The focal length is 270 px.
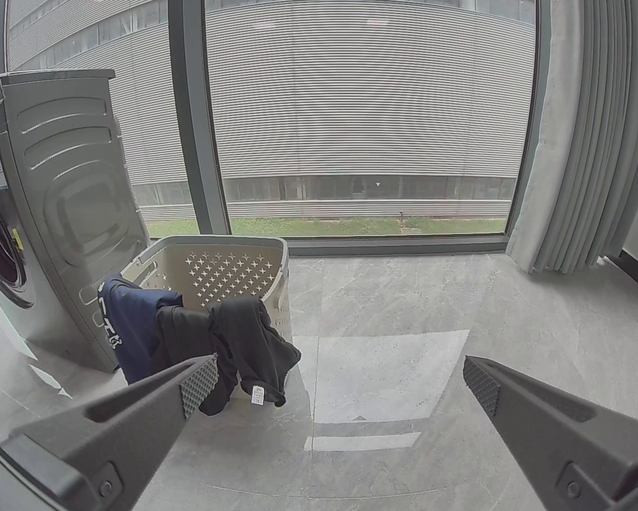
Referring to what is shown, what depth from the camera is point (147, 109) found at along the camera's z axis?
95.2 cm

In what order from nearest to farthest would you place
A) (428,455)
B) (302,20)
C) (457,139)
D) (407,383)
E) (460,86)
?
(428,455), (407,383), (302,20), (460,86), (457,139)

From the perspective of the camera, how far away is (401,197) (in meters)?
1.160

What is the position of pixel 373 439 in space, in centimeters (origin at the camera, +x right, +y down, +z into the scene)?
(12.1, 43.0, 55.0)

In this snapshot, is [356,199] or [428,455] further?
[356,199]

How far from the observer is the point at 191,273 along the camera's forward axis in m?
0.739

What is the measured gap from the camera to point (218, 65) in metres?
0.873

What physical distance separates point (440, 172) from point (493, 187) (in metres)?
0.306

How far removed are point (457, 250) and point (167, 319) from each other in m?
1.214

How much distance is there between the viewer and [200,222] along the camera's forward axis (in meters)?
1.090

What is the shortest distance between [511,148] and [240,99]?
1243 mm

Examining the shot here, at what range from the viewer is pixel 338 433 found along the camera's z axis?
57.0cm

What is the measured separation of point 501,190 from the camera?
3.651 feet

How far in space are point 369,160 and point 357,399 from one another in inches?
35.36

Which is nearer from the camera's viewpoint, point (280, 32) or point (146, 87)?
point (280, 32)

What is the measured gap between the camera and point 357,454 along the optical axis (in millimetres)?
522

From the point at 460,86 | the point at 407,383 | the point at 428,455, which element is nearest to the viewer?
the point at 428,455

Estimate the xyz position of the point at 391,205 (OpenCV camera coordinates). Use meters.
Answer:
(0.333, -0.230, 1.183)

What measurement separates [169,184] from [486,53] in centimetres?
154.1

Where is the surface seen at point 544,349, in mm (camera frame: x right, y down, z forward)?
(715, 327, 671)

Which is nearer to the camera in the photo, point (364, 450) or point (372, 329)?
point (364, 450)

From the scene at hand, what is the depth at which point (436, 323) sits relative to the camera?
0.843m

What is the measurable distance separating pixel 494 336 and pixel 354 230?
29.73 inches
